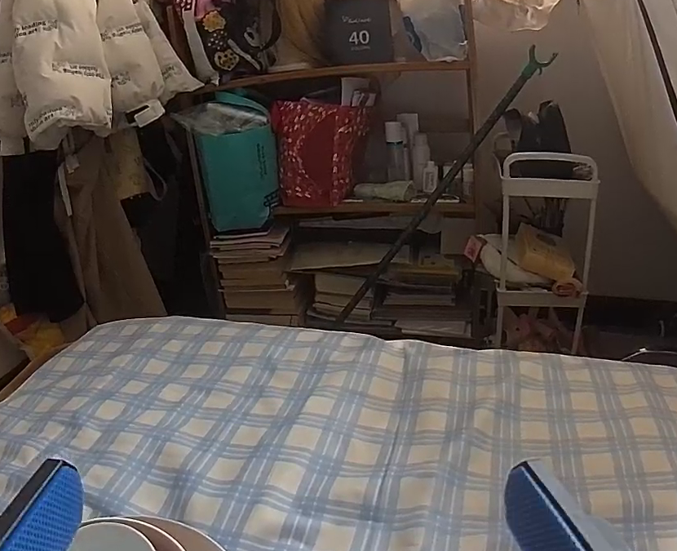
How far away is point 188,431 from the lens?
0.472 meters

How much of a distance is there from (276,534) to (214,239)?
0.966 meters

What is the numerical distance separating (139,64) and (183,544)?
3.209 ft

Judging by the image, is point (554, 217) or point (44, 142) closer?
point (44, 142)

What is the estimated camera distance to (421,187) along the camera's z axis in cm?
121.3

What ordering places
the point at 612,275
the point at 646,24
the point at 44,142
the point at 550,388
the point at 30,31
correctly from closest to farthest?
the point at 550,388, the point at 646,24, the point at 30,31, the point at 44,142, the point at 612,275

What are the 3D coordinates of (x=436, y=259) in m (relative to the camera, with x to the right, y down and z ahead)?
(0.243, -0.040, 1.229)

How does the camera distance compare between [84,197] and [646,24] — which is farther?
[84,197]

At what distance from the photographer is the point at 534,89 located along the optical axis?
1137 millimetres

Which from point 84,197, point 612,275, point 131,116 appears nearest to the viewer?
point 131,116

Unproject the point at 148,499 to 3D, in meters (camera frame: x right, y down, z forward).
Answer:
(-0.166, 0.197, 0.389)

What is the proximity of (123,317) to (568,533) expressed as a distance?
4.335 feet

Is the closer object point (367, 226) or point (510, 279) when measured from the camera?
point (510, 279)

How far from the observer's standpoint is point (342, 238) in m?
1.284

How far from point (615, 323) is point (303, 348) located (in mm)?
1158

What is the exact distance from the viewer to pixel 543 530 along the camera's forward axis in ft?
0.269

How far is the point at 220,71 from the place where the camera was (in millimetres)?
1101

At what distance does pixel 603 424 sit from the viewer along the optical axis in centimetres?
43.1

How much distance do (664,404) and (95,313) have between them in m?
1.262

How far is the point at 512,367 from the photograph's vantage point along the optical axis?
536mm

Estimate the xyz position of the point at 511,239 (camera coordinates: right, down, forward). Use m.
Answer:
(0.388, -0.084, 1.080)

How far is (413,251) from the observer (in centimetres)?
125.4

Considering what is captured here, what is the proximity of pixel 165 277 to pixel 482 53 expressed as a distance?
1012 millimetres
